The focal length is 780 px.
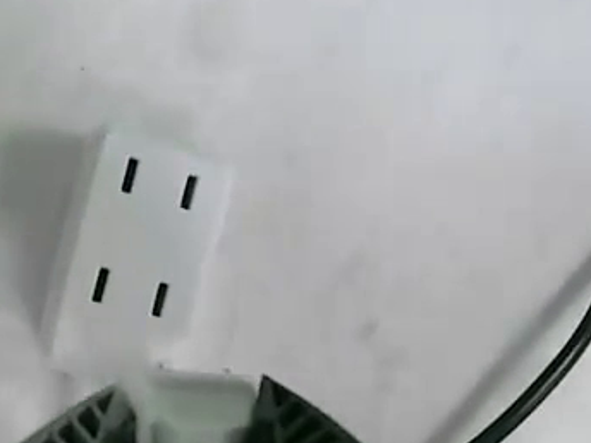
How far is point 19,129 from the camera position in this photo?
15.0cm

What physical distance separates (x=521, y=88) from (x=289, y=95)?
58 millimetres

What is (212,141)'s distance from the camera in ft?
0.545

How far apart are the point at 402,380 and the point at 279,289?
3.8 cm

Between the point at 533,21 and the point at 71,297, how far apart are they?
124mm

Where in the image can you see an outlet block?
(136, 244)

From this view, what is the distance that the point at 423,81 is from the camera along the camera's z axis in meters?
0.183

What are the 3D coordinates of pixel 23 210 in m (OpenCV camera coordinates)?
(-0.054, -0.002, 0.151)

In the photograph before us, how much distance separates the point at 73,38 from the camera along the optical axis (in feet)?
0.502

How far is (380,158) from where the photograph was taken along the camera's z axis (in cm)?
18.1

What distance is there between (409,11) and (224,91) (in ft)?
0.153

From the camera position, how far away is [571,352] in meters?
0.197

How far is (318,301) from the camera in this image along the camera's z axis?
0.578 feet

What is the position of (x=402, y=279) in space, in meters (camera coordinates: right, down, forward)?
(0.024, 0.013, 0.184)

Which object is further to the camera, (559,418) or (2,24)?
(559,418)

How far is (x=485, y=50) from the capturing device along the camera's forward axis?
0.189 metres
